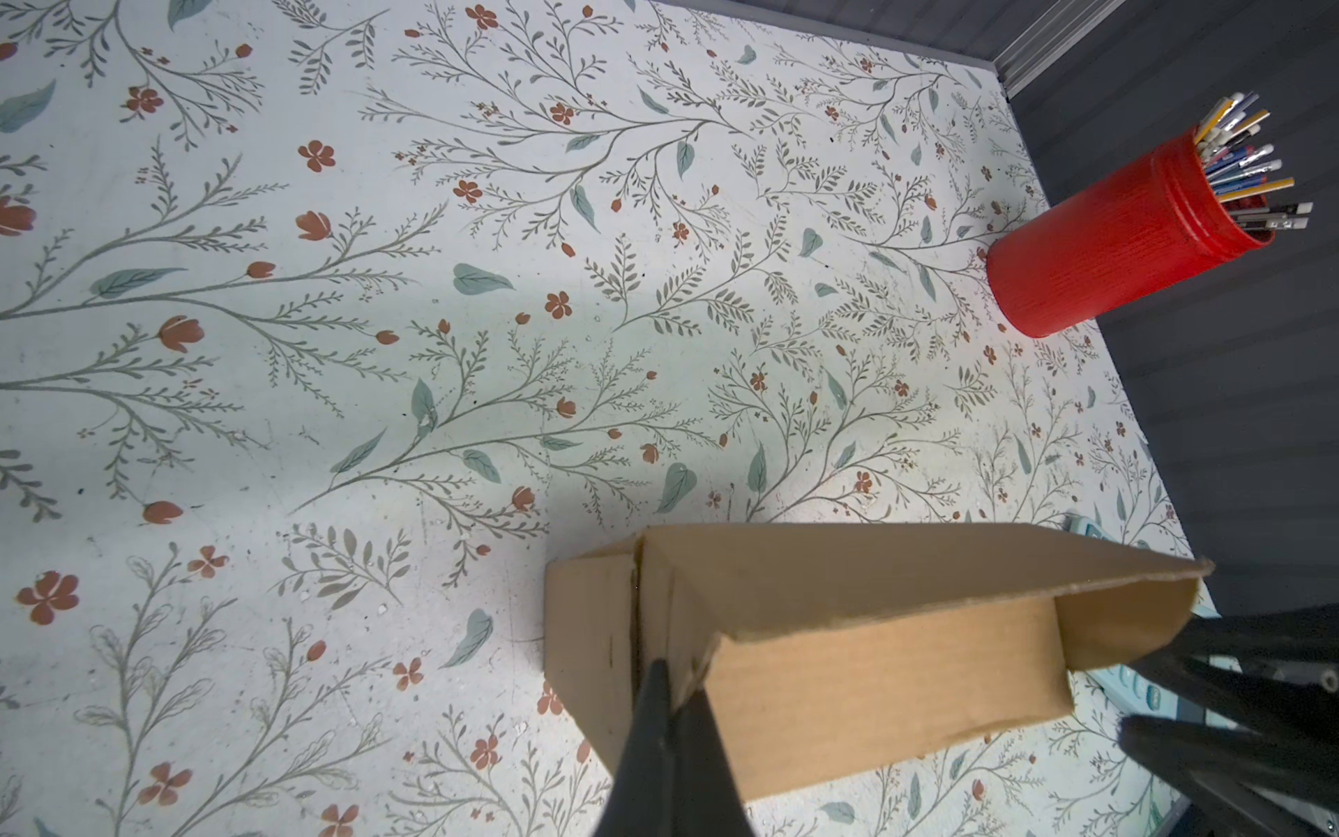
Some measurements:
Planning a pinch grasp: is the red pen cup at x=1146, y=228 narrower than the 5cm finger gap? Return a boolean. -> False
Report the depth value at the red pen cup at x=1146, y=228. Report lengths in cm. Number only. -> 36.1
